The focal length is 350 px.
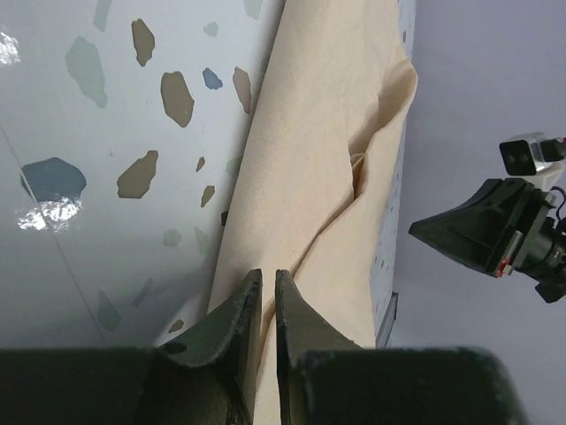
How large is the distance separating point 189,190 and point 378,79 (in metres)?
0.263

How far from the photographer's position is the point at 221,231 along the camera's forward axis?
0.155 m

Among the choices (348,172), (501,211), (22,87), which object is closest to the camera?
(22,87)

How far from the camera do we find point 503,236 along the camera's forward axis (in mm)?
337

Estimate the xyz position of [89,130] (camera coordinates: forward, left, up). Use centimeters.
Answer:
(9.3, 5.4, 2.3)

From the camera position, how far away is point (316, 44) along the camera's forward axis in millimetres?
170

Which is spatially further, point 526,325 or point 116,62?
point 526,325

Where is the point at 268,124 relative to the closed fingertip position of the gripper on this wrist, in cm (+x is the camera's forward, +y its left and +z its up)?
(1.2, 0.1, 6.7)

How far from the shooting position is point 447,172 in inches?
22.72

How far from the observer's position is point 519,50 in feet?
1.522

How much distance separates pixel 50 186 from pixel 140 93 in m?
0.038

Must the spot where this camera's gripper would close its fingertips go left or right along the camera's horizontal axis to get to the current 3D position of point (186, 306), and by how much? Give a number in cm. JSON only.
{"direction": "left", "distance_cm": 3.4}

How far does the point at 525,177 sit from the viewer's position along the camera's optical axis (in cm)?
36.8

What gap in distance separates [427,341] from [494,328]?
0.149 metres

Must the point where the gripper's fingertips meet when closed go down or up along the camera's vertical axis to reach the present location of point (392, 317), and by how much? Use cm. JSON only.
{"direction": "down", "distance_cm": 19.9}

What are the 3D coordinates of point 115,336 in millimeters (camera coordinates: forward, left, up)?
(113, 57, -40)

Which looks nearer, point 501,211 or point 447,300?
point 501,211

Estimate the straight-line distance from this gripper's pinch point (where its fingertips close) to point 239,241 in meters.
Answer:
0.020

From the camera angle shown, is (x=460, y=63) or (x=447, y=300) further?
(x=447, y=300)

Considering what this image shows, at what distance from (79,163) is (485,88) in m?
0.561

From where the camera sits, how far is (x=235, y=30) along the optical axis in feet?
0.459

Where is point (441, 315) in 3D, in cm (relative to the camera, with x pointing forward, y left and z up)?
(73.3, -32.7, -21.4)

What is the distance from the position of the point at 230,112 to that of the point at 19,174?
0.274 feet

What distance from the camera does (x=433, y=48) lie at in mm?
503

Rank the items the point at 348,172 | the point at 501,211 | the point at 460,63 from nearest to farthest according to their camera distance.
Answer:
1. the point at 348,172
2. the point at 501,211
3. the point at 460,63

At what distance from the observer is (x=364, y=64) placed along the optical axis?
290mm

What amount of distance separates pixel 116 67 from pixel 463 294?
0.737 meters
